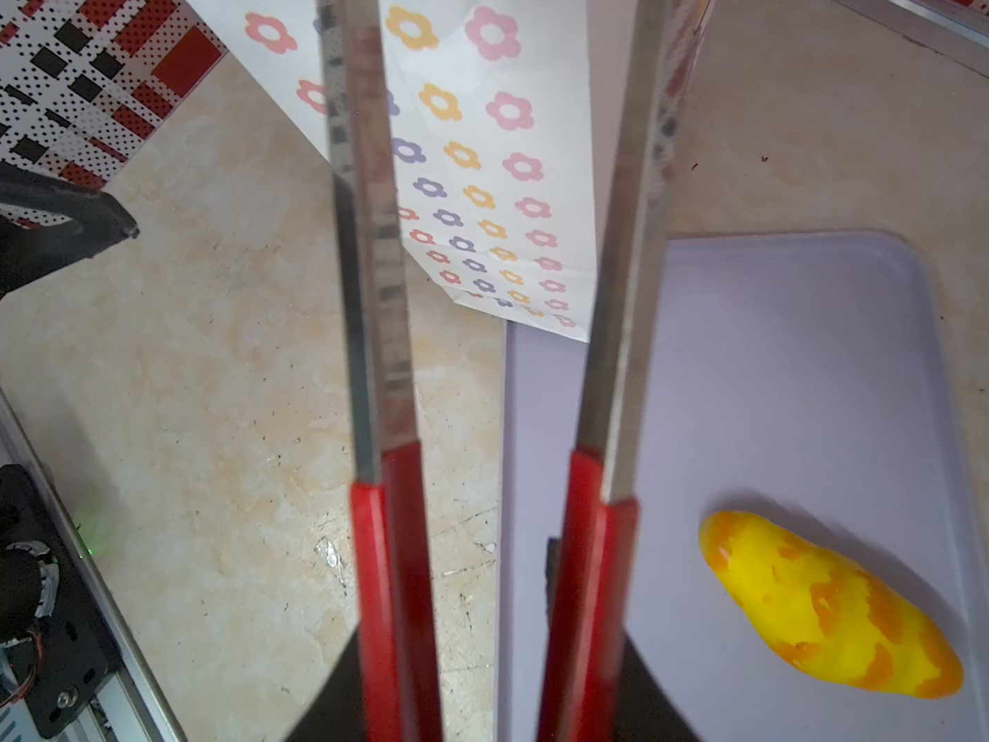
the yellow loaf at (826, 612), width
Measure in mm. 62 millimetres
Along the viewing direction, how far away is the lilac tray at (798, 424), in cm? 29.7 centimetres
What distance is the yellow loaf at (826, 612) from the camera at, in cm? 24.3 centimetres
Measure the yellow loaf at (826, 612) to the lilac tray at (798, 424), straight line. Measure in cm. 9.9 centimetres
